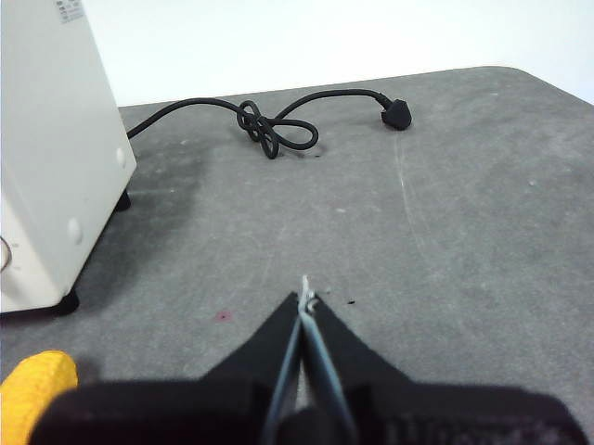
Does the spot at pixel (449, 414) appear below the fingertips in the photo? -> yes
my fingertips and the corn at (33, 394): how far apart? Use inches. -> 6.7
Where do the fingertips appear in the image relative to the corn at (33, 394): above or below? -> above
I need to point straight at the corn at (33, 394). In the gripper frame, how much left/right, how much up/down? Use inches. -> left 5.4, down 3.4
